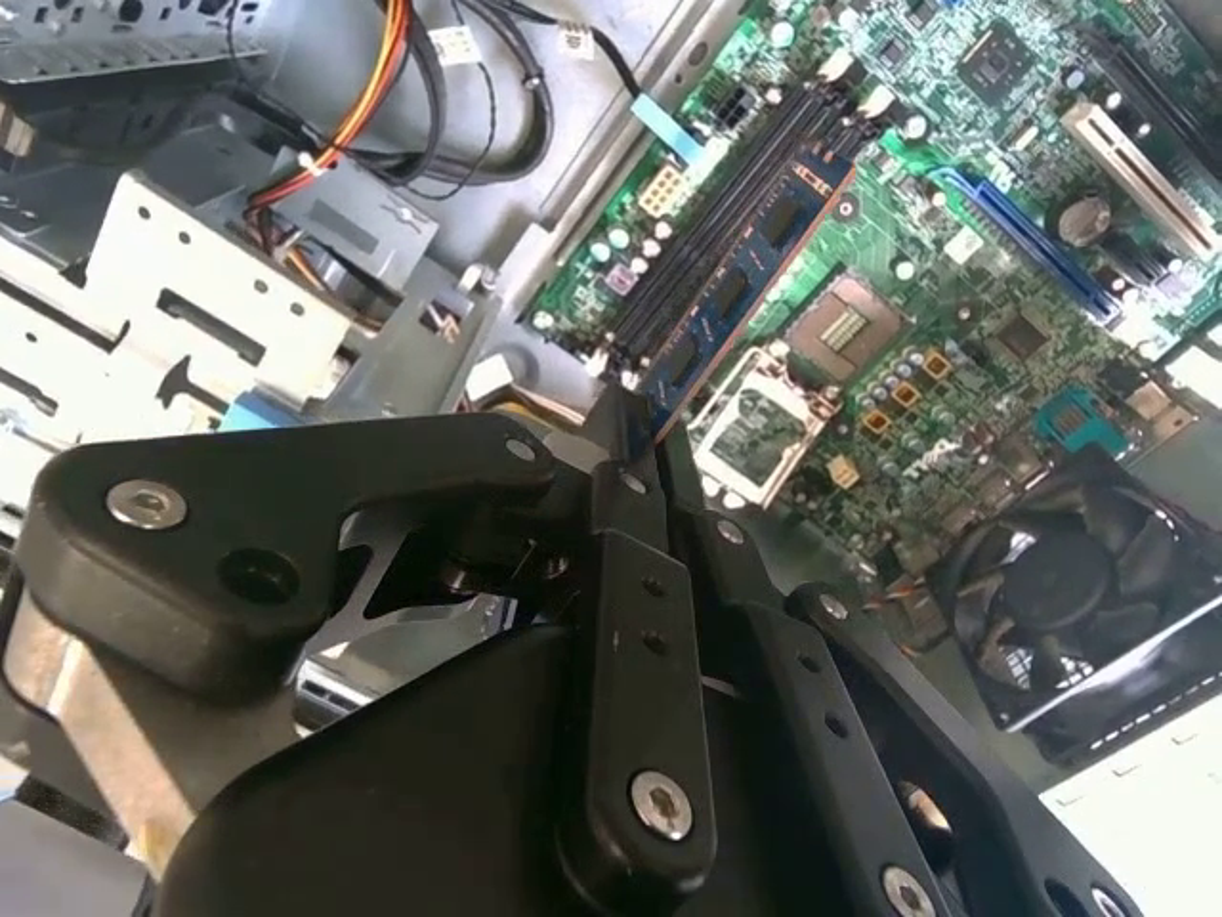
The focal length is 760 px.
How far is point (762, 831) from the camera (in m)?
0.07
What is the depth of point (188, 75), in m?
0.24
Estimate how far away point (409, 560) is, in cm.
10.3
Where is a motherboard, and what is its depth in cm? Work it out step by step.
Location: (881, 348)
Endpoints: (703, 79), (1179, 429)
Span in pixels = sqrt((1179 - 703)^2 + (429 - 79)^2) = 591 px
Real span: about 25.1 cm
Distance from the camera = focal length * real span / span in pixels = 760 * 25.1 / 591 = 32.3 cm
